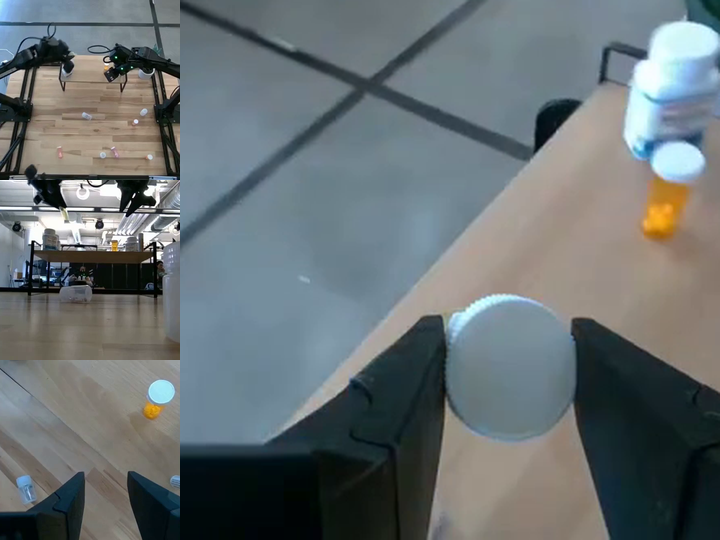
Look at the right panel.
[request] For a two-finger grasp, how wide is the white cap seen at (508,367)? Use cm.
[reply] 2.3 cm
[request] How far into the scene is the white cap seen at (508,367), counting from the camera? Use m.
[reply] 0.091 m
